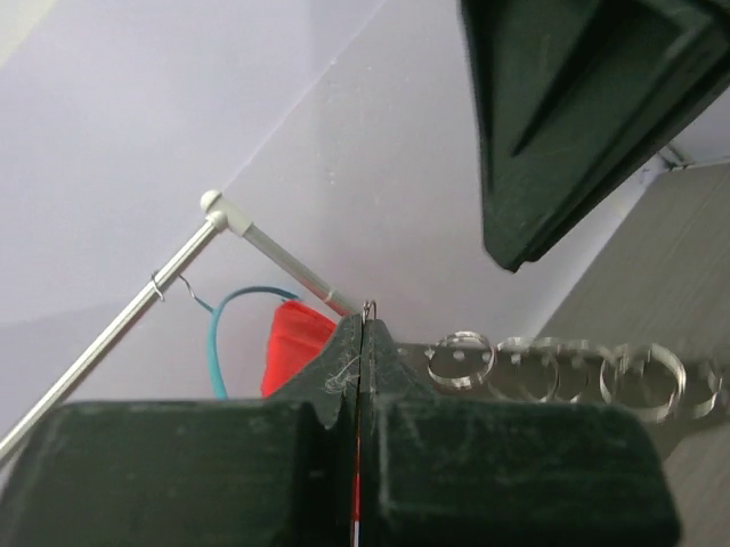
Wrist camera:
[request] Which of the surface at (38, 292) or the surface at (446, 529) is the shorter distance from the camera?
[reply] The surface at (446, 529).
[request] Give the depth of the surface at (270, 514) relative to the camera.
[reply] Approx. 3.2 cm.
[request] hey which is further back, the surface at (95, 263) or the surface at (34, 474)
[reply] The surface at (95, 263).
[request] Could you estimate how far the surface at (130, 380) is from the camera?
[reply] Approx. 71.1 cm.
